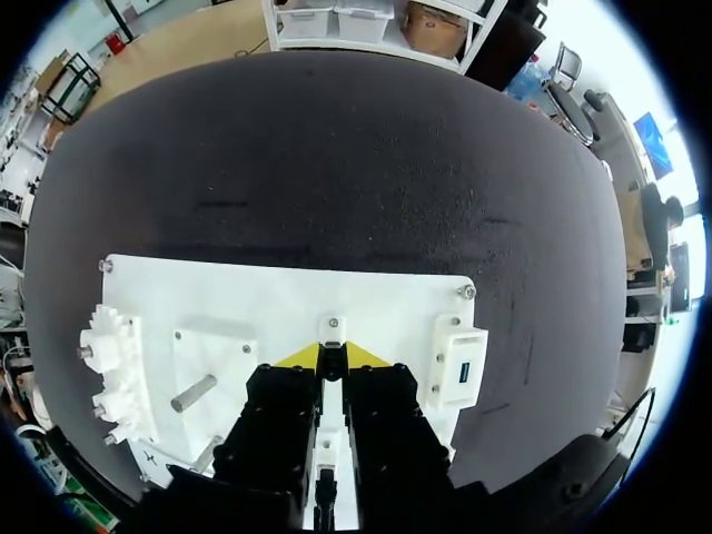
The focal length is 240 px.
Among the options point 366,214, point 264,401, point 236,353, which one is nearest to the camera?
point 264,401

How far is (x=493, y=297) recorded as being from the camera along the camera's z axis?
14.8 centimetres

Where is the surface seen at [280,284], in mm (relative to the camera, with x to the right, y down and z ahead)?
(-36, 14, 133)

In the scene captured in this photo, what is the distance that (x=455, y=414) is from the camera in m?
0.13

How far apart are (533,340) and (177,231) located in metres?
0.30

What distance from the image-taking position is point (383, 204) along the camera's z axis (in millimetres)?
150

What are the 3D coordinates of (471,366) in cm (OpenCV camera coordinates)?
(7.4, 6.2, 11.2)

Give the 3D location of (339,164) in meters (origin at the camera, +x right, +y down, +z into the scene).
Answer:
(-0.002, -0.065, 0.152)

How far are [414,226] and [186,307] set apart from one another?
0.16m

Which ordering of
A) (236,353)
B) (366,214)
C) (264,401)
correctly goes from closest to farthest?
1. (264,401)
2. (236,353)
3. (366,214)

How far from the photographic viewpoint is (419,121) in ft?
0.53

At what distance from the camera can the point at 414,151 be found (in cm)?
15.7

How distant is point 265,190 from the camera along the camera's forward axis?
0.15 m

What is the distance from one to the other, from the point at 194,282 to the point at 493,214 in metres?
0.22

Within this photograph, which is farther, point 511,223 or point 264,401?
point 511,223

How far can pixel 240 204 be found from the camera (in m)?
0.14

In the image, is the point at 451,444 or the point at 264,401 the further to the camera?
the point at 451,444

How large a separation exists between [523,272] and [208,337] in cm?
23.5

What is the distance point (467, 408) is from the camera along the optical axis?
137mm

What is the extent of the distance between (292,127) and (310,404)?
0.17 m

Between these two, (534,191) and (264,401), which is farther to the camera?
(534,191)

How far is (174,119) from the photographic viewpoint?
14.9 centimetres

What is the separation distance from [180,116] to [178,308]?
174mm
